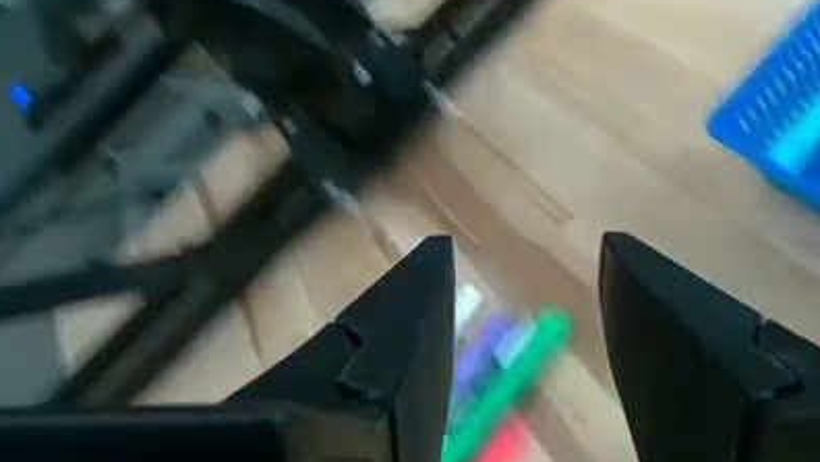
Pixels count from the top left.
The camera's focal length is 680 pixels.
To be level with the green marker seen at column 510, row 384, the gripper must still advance 7.9 in.
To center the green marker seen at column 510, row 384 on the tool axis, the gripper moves 0.4 in to the right and 7.5 in down.
